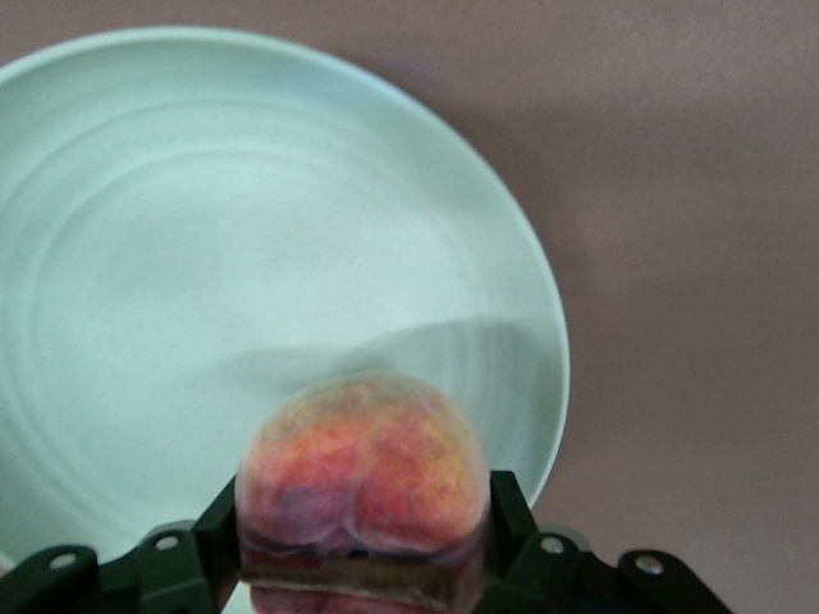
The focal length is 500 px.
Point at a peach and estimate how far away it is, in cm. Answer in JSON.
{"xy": [367, 466], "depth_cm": 11.5}
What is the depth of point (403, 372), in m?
0.186
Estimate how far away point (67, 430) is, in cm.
18.9
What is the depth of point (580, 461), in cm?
20.6
